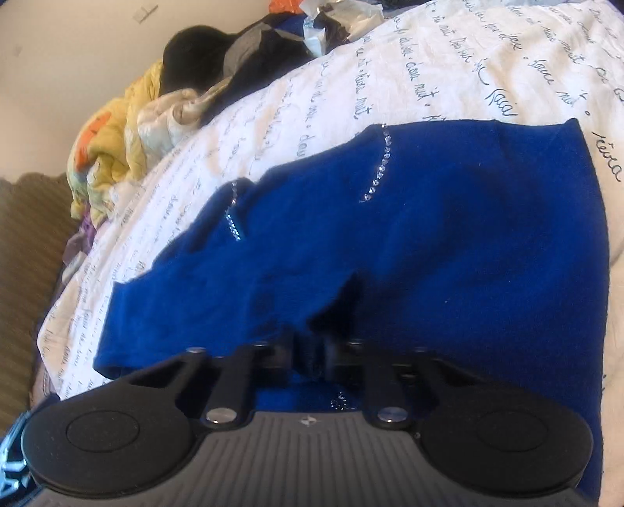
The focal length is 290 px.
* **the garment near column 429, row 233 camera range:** 15 centimetres.
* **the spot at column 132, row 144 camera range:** 65 centimetres.
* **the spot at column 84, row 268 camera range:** 56 centimetres.
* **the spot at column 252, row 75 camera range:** 52 centimetres.
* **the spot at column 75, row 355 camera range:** 41 centimetres.
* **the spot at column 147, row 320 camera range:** 24 centimetres.
